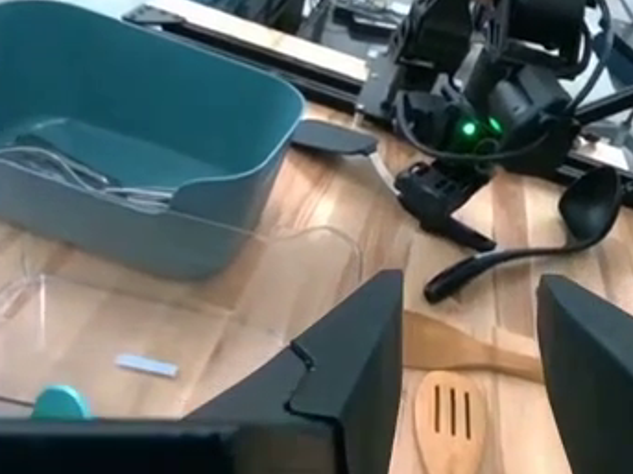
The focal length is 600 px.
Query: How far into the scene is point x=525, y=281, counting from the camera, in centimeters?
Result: Its depth is about 60.7 centimeters.
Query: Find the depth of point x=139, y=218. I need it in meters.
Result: 0.469 meters from the camera.
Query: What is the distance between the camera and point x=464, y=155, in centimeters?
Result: It's about 55.0 centimeters away.
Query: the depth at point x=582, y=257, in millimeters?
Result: 662 millimeters, roughly.
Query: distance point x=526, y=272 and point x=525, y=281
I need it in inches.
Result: About 0.7 inches.
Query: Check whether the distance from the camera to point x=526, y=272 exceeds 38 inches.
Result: no
